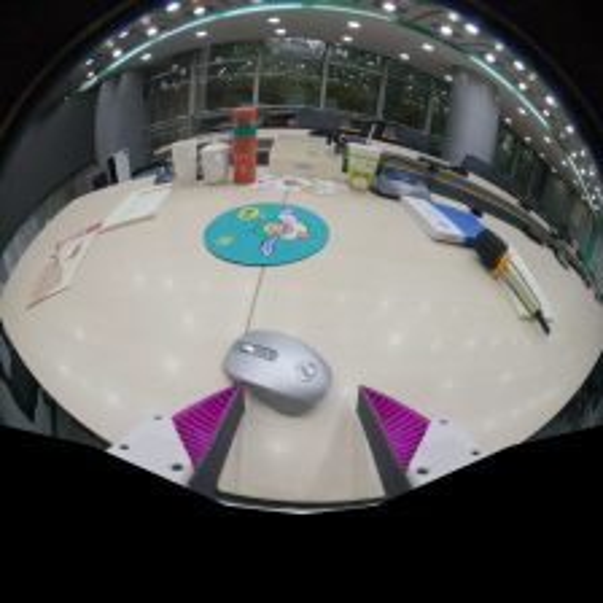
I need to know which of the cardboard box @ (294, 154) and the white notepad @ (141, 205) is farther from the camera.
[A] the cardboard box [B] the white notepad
[A]
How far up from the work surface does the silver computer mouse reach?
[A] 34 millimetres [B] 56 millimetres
[A]
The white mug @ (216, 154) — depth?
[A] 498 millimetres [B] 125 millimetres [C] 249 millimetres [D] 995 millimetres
[A]
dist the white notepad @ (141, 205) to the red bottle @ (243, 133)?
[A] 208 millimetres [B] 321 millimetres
[B]
